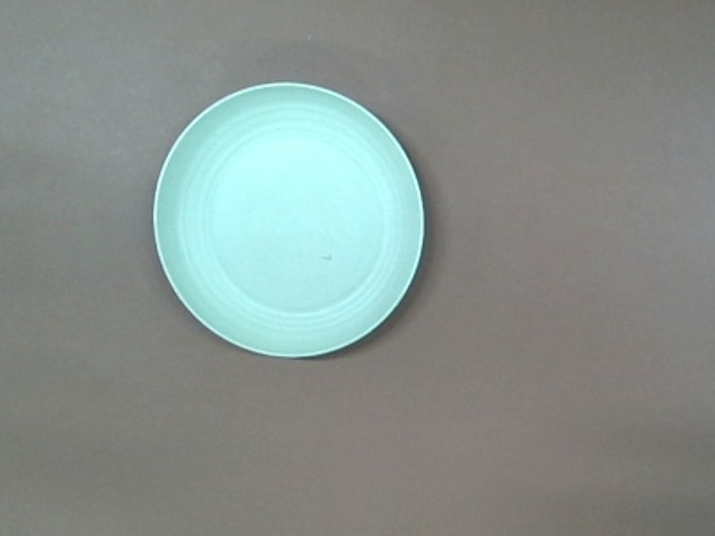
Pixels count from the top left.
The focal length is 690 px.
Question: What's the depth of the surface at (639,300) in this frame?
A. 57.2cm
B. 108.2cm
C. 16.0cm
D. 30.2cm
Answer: A. 57.2cm

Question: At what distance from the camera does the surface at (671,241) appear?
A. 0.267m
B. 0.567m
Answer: B. 0.567m

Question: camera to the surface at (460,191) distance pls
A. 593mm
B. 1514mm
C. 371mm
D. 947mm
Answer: A. 593mm

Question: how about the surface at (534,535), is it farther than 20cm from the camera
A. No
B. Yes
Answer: B. Yes

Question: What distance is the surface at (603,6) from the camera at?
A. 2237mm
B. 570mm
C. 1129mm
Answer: B. 570mm

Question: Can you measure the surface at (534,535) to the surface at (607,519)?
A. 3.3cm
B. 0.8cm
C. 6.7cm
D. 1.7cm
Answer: C. 6.7cm

